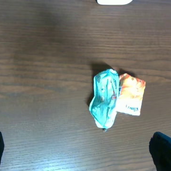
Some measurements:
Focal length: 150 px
Distance between the orange packet at (131, 94) and the crumpled teal packet at (104, 99) please
(in inches)
Answer: They're about 2.2 inches apart.
Distance between point (102, 49) and point (44, 29) please
(in inches)
Answer: They're about 5.0 inches apart.
Distance between point (93, 123) and point (48, 90) please
(in inches)
Answer: They're about 4.3 inches apart.
Distance between point (30, 7) and point (169, 79) please
(in inches)
Answer: They're about 13.7 inches apart.
Is point (48, 90) nearer the camera than point (169, 79) is? True or false?
Answer: True
What's the depth of the crumpled teal packet at (104, 99) in this frame? (in inches)
Answer: Looks like 11.6 inches.
